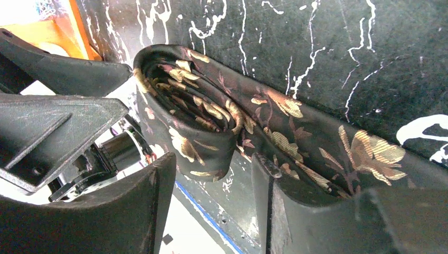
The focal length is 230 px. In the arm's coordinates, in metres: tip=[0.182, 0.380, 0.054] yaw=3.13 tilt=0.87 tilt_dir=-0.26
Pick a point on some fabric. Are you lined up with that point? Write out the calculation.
Fabric: pixel (215, 113)
Where the gripper would land if lowered straight down: (212, 156)
Offset right in the image: about -0.021 m
Offset up in the image: about 0.014 m
Image right, in the arm's axes = (cos(yaw), sin(yaw)) = (cos(3.13), sin(3.13)) = (-1.000, 0.012)
Image up, in the arm's axes = (-sin(yaw), cos(yaw)) = (-0.012, -1.000)
Move = offset right * image right + offset up * image up = -0.021 * (-1.000, 0.012) + 0.014 * (-0.012, -1.000) = (0.021, -0.014) m
Target = tip + move = (0.182, 0.380) + (0.021, -0.014) = (0.203, 0.366) m
Distance to move = sqrt(0.021^2 + (-0.014)^2) = 0.025 m
Lined up (within 0.02 m)? 0.025 >= 0.02, so no
